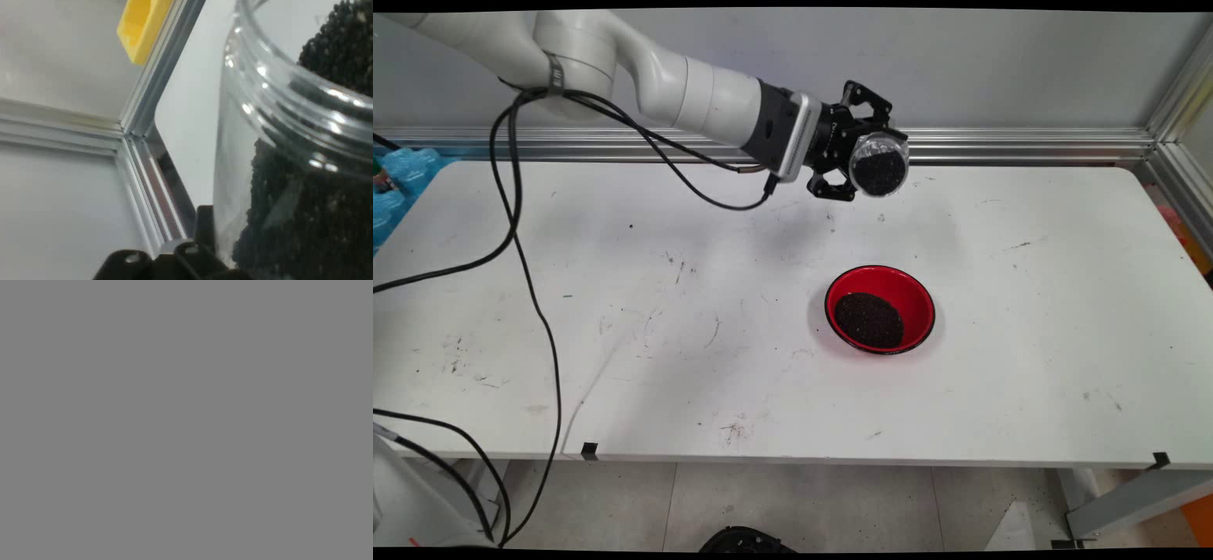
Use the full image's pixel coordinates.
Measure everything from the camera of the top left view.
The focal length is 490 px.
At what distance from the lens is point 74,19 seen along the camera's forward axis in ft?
4.941

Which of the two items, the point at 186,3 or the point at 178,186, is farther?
the point at 178,186

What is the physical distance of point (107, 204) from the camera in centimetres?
90.8

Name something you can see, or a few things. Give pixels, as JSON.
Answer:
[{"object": "jar", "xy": [331, 156]}]

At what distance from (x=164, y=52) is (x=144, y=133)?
0.188 metres

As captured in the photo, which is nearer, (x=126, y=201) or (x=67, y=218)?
(x=67, y=218)

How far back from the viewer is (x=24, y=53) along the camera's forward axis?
1.223 m

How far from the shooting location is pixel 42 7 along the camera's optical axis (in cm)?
146.8

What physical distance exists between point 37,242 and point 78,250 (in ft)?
0.209

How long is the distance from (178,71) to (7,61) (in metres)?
0.566

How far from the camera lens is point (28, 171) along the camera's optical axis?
889mm

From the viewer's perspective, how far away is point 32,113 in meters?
0.926

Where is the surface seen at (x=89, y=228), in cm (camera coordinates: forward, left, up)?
(84.1, 16.4, -15.0)

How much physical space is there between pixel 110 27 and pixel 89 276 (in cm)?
100.8

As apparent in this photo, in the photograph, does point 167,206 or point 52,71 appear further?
point 52,71

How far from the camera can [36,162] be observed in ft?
3.003

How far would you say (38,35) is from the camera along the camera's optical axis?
1.325 metres

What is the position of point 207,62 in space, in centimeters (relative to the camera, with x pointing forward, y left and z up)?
(70.1, -3.0, 11.1)
